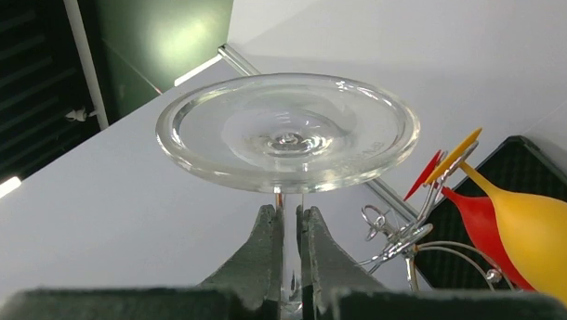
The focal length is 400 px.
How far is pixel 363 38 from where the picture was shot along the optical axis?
0.826m

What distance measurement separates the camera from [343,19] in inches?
32.89

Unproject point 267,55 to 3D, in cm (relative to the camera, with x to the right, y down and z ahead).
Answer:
(-4.2, -27.9, 108.0)

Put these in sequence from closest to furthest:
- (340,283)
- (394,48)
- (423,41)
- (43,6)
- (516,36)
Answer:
(340,283) < (516,36) < (423,41) < (394,48) < (43,6)

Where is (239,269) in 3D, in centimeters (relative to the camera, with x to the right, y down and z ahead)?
(-1.0, 2.4, 8.7)

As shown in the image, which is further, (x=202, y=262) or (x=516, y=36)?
(x=202, y=262)

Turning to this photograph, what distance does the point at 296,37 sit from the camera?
0.963 m

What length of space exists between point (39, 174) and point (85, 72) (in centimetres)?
177.7

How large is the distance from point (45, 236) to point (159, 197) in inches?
9.20

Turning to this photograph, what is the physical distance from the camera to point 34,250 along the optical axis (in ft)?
2.648

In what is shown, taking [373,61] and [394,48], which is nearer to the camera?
[394,48]

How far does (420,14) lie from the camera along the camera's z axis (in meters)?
0.710

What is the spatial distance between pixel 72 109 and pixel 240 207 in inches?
85.55

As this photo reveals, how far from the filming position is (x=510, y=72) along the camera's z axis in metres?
0.655

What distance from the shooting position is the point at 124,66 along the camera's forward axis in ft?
8.566

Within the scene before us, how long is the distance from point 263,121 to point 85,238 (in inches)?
31.48

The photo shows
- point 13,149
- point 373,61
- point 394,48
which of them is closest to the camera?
point 394,48

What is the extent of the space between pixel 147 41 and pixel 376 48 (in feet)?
6.200

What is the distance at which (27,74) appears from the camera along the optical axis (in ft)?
7.889

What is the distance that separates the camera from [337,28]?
86.1cm

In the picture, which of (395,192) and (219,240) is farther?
(395,192)

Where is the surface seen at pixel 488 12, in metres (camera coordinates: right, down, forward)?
(0.325, -0.234, 0.627)

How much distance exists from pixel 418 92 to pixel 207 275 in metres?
0.582
